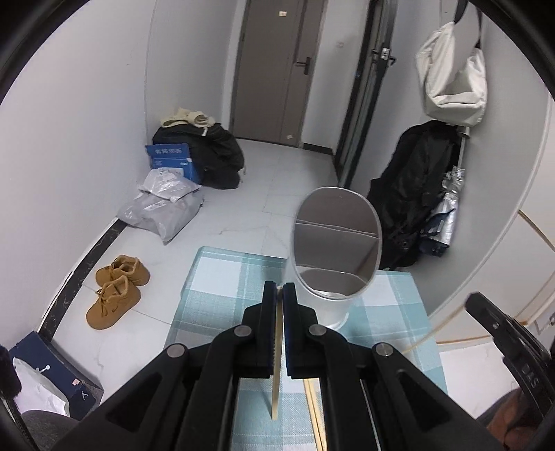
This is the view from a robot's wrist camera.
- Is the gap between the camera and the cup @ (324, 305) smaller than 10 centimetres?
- no
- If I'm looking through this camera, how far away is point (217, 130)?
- Point (217, 130) lies at roughly 112.5 centimetres from the camera.
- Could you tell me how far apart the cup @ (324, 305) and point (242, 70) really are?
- The cup @ (324, 305) and point (242, 70) are 253.5 centimetres apart.
